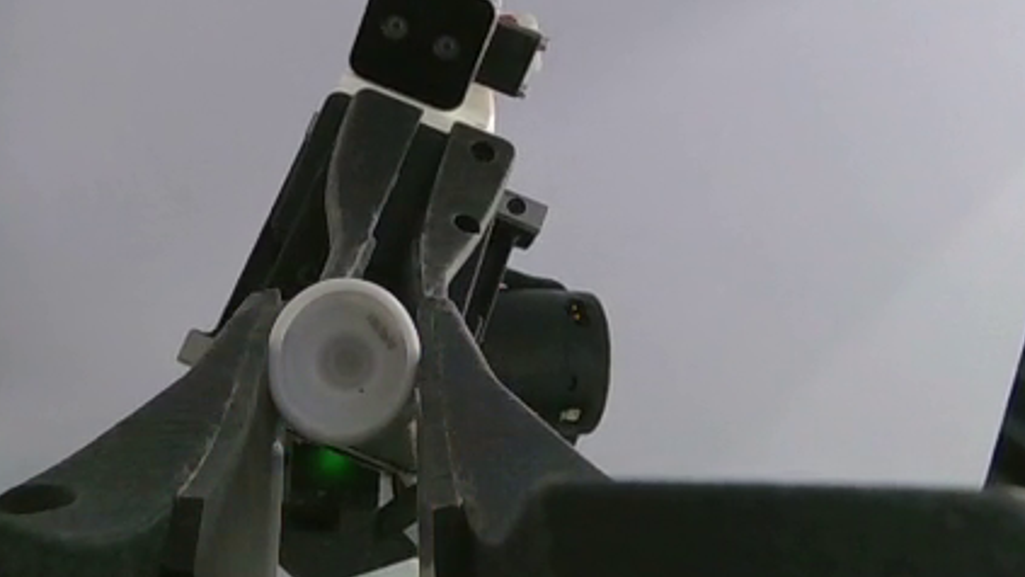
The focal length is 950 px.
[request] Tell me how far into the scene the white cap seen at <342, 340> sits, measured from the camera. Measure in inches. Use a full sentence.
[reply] The white cap seen at <342, 340> has a depth from the camera of 4.6 in.
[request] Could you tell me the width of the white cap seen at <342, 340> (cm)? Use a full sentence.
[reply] Width-wise, the white cap seen at <342, 340> comes in at 1.8 cm.
